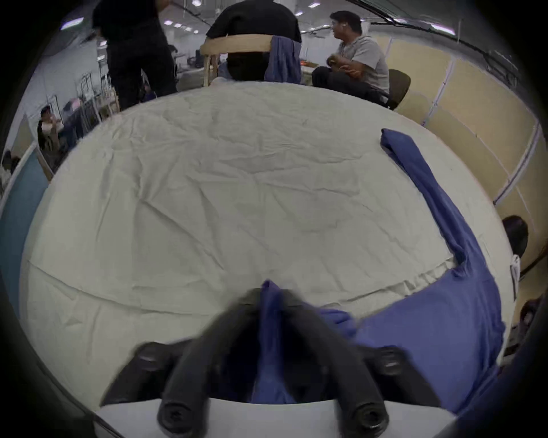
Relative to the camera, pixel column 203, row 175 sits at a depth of 165 mm.
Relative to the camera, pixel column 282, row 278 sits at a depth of 115 mm.
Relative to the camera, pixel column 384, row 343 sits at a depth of 80 mm.
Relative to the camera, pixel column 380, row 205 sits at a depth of 164 mm.
